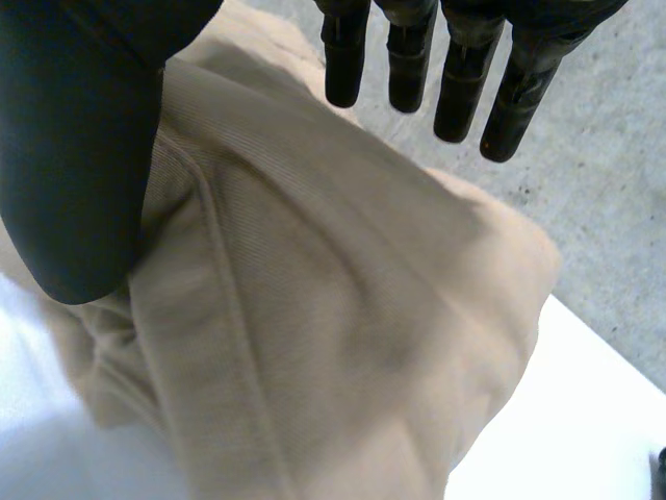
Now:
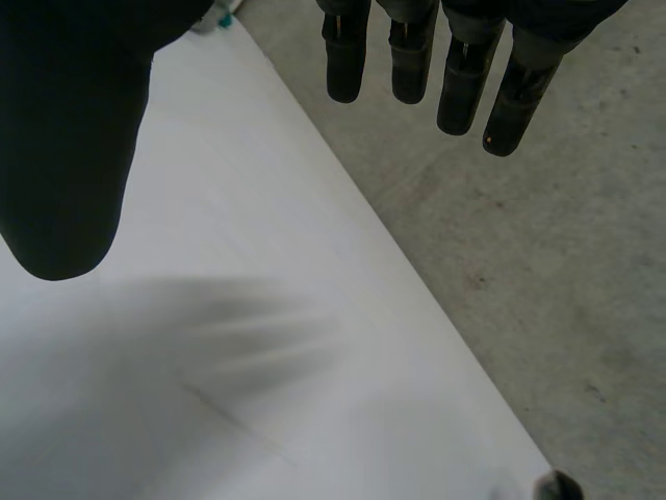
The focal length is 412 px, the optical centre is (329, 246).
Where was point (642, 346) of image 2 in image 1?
out of view
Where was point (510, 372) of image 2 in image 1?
[584, 290]
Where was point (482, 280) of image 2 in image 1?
[527, 192]
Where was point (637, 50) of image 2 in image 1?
out of view
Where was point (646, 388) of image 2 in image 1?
out of view
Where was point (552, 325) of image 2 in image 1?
[625, 222]
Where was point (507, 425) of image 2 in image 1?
[596, 349]
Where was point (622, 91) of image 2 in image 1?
out of view
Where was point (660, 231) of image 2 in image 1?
out of view
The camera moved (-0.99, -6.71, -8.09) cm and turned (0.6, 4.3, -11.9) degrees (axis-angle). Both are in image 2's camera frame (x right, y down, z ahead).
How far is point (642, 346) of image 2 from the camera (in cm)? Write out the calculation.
Match in image 1: out of view, so can't triangulate
Depth by eye ≈ 52.6 cm
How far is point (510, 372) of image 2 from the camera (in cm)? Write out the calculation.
Match in image 1: (584, 290)
Lens distortion: small
Corrected for the turn = (584, 290) rotated by (-0.6, -4.3, 11.9) degrees = (530, 339)
Parallax in y = 339 - 372 = -33 px
Pixels from centre = 339 - 246 = 93 px
Depth = (focal length × move down - pixels from centre × move ahead) / parallax = (412 × (-6.71) - 93 × (-8.09)) / (-33) = (-2764.52 - (-752.37)) / (-33) = -2012.15 / (-33) = 61.0 cm
